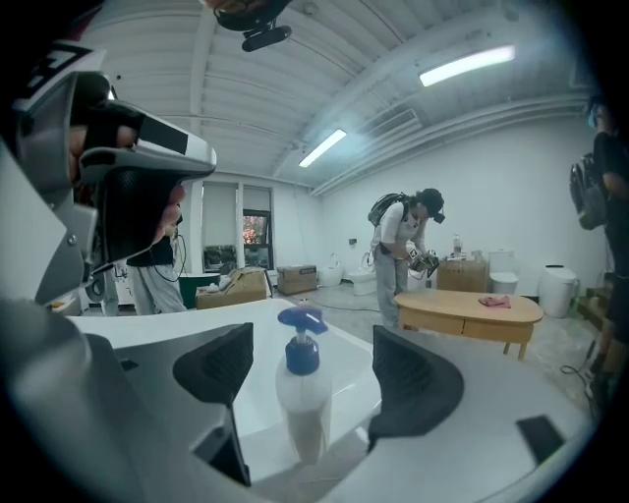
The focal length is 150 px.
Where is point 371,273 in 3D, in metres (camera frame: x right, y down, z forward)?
(1.017, 0.371, 2.527)

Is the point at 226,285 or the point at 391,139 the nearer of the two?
the point at 226,285

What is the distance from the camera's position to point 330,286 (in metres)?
3.295

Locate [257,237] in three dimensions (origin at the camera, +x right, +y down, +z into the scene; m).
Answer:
(-1.373, -0.376, 3.446)

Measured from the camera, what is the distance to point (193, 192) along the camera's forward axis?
2475mm

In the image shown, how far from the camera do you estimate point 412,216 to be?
1.068 m

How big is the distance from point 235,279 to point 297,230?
8.145 ft

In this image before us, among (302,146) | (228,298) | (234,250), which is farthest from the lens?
(234,250)

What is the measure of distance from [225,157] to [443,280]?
13.353 ft

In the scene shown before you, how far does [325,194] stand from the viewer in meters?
4.112

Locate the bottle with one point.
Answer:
[303,399]

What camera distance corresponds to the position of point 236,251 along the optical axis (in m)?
3.094

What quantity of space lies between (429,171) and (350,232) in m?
2.083

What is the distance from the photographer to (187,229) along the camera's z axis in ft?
8.346

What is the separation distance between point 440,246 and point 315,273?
2316mm

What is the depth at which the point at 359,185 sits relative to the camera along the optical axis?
317.0 cm

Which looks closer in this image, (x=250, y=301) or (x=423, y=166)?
(x=250, y=301)

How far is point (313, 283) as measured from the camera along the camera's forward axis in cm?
297.4
